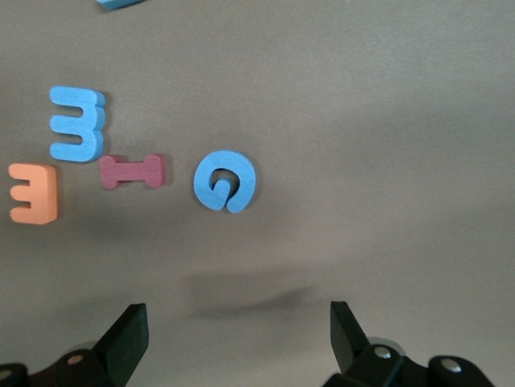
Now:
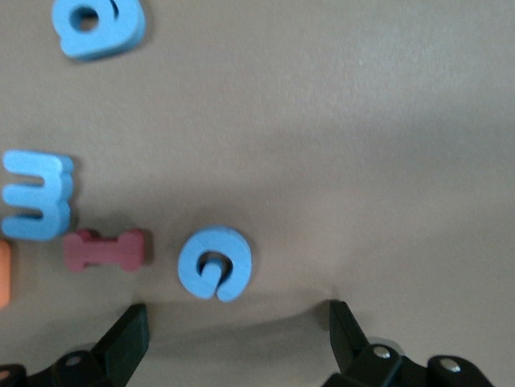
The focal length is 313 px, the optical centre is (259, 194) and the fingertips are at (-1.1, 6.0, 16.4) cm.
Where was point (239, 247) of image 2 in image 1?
[245, 164]
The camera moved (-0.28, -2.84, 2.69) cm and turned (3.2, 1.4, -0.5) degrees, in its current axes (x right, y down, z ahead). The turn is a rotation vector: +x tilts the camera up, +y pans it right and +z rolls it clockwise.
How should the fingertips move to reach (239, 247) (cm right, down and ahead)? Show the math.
Match in image 1: (245, 164)
Lens distortion: small
Corrected for the turn = (245, 164) rotated by (-3.2, -1.4, 0.5) degrees = (238, 181)
Shift in y = 181 - 247 = -66 px
Pixels from centre = 181 - 194 = -13 px
Depth = (focal length × move down - pixels from centre × move ahead) / shift = (313 × (-2.84) - (-13) × 2.69) / (-66) = (-888.92 - (-34.97)) / (-66) = -853.95 / (-66) = 12.9 cm
Right of the camera = (x - centre x) × depth / focal length = (239 - 259) × 12.9 / 313 = -0.8 cm
Down from the camera = (y - centre y) × depth / focal length = (247 - 194) × 12.9 / 313 = 2.2 cm
Offset = (right, down, depth) - fingertips = (-0.8, 2.2, 12.9) - (-1.1, 6.0, 16.4) = (0.3, -3.8, -3.5) cm
If I closed now, would that point be between the fingertips? no
